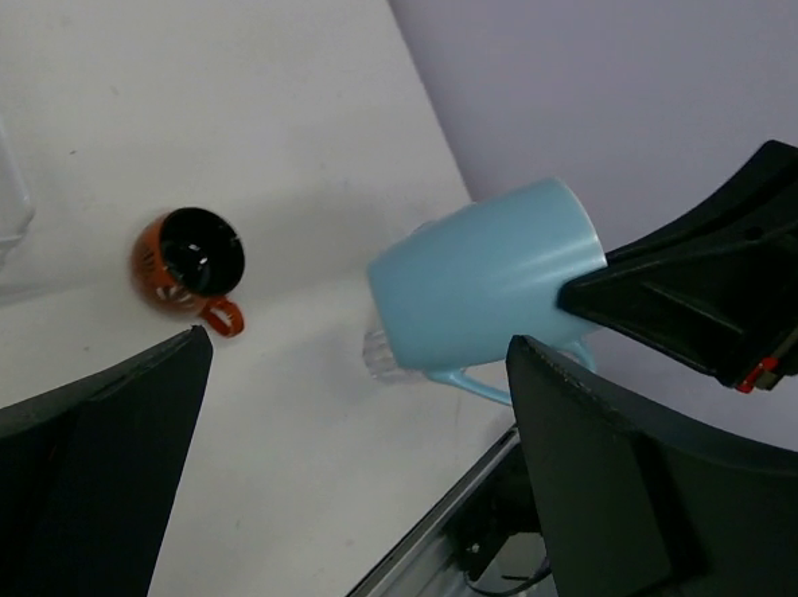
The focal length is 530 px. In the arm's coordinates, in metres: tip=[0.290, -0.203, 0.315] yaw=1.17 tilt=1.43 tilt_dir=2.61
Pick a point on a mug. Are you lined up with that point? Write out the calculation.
Mug: at (481, 292)
Where the gripper would land if it went straight down: (50, 462)
Error right in the image: about 0.091 m
Error up in the image: about 0.057 m
Image right, in the arm's axes = (cos(yaw), sin(yaw)) = (cos(1.17), sin(1.17)) = (0.390, 0.921)
Image up, in the arm's axes = (-sin(yaw), cos(yaw)) = (-0.921, 0.390)
Move = error right * image right + error up * image up = 0.091 * (0.390, 0.921) + 0.057 * (-0.921, 0.390) = (-0.017, 0.106) m
Target = tip + move = (0.290, -0.203) + (-0.017, 0.106) = (0.273, -0.097) m
Distance to move = sqrt((-0.017)^2 + 0.106^2) = 0.107 m
Lined up (within 0.02 m)? 0.107 >= 0.02, so no
